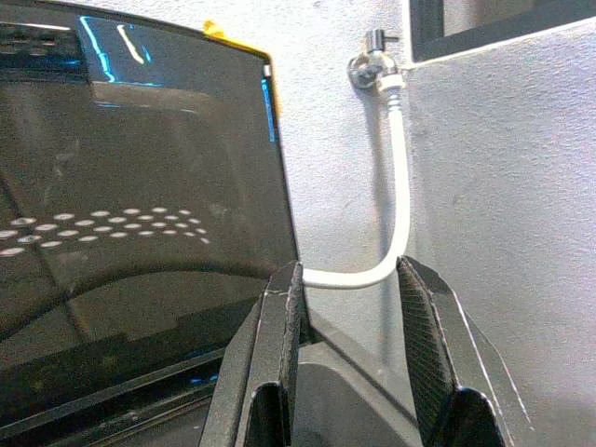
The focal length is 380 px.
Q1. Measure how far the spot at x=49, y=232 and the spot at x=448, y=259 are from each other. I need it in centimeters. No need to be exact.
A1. Around 57 centimeters.

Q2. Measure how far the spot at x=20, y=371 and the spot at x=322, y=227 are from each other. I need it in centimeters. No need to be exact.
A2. Around 40 centimeters.

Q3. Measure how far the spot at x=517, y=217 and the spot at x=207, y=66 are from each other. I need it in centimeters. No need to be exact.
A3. Around 46 centimeters.

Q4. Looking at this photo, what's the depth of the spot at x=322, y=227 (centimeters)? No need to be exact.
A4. Around 58 centimeters.

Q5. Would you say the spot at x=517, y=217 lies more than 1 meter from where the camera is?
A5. No.

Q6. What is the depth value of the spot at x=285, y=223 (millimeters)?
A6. Around 349 millimeters.

